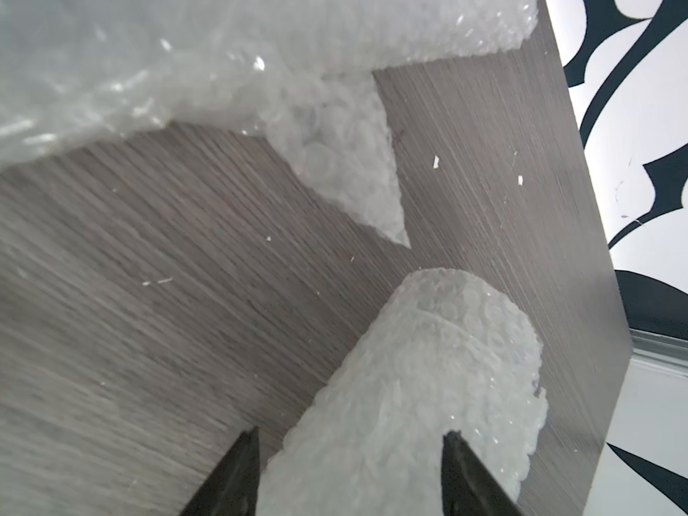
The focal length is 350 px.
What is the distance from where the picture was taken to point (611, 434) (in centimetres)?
50.2

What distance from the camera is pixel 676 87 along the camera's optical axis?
283 millimetres

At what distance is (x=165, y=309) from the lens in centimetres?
11.8

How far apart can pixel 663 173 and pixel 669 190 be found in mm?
22

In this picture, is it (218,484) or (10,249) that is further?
(10,249)

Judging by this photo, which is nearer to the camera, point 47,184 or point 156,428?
point 47,184

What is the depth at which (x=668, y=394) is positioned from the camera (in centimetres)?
49.0

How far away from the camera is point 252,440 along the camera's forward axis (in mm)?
90

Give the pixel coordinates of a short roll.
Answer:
(414, 393)

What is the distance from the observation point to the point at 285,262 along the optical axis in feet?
0.463

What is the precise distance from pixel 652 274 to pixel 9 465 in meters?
0.604

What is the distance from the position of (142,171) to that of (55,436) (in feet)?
0.253

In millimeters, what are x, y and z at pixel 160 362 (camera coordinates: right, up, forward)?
(-61, -33, 119)

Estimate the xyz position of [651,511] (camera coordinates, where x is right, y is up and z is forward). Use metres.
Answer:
(0.403, -0.308, 0.443)

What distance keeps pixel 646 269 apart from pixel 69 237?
0.581 m

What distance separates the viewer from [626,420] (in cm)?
50.1

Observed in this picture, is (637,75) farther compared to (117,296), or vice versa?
(637,75)

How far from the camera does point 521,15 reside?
12.5 cm
